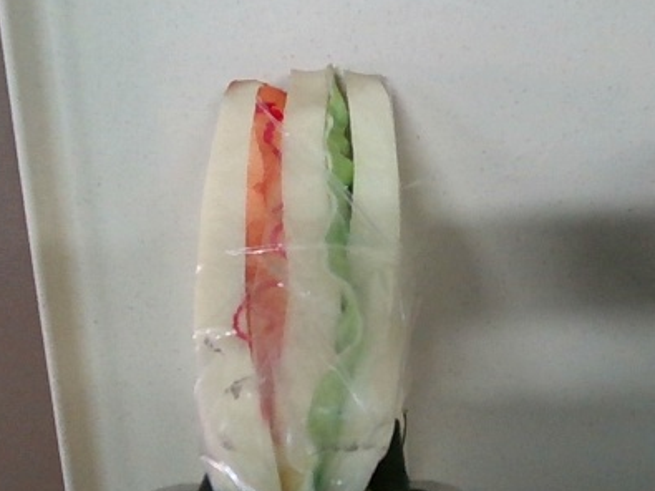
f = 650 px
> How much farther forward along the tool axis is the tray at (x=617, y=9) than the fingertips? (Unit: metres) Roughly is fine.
0.02 m
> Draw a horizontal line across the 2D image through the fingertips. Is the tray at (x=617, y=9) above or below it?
above
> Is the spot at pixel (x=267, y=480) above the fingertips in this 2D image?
no
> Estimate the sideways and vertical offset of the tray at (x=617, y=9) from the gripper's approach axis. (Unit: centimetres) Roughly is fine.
8 cm right, then 10 cm up
